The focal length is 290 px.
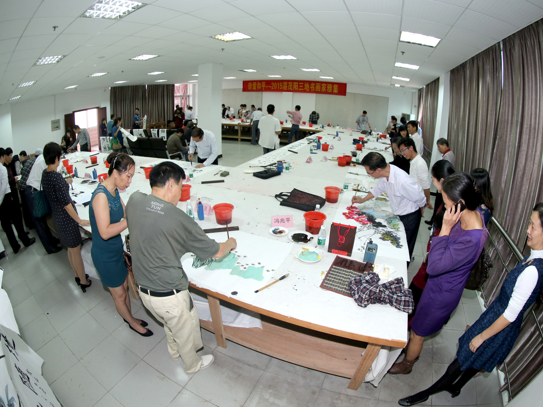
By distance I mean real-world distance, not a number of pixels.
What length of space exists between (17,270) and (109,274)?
207 centimetres

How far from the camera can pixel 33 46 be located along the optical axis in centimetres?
364

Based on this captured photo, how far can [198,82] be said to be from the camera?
8694 millimetres

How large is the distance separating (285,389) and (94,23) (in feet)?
13.8

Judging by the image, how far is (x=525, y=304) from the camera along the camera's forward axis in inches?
60.1

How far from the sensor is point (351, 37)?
175 inches

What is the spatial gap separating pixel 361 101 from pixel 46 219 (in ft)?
45.1

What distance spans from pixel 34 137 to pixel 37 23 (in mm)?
9341

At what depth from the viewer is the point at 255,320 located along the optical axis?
7.71 ft

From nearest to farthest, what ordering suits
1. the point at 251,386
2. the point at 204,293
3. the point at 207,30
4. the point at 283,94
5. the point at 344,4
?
the point at 251,386 → the point at 204,293 → the point at 344,4 → the point at 207,30 → the point at 283,94

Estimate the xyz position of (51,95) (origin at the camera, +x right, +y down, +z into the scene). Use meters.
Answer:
(-8.05, -3.95, 10.85)

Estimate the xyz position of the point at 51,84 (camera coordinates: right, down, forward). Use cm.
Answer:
(-568, -310, 768)

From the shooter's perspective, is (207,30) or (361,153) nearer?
(207,30)

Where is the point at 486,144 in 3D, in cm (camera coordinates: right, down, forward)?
(307, -84, 398)

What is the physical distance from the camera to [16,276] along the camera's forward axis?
11.3 ft

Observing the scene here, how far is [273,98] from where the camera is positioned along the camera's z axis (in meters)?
15.5

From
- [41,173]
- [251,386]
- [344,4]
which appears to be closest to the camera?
[251,386]

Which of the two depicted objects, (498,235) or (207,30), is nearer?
(498,235)

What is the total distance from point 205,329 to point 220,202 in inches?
55.3

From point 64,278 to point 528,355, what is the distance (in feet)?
14.4

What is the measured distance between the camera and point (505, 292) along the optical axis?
1.64m

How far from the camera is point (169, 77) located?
11956 mm

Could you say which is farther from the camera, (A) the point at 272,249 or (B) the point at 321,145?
(B) the point at 321,145
